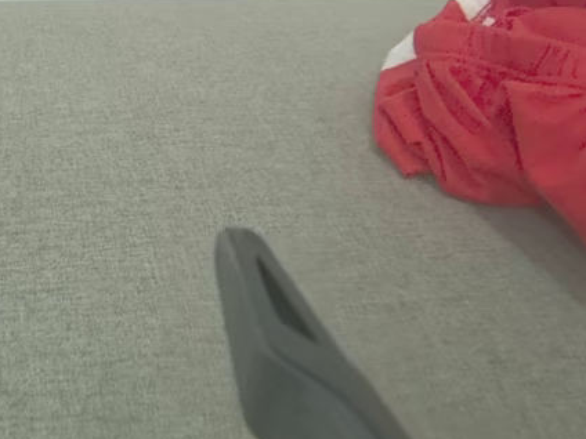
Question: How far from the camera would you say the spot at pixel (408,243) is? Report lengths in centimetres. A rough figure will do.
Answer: 27

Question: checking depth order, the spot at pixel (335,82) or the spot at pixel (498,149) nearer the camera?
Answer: spot at pixel (498,149)

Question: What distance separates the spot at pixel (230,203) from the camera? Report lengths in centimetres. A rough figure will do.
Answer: 26

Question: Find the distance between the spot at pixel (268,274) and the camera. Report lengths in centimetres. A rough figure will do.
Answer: 10

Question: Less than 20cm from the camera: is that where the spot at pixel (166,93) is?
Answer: nope

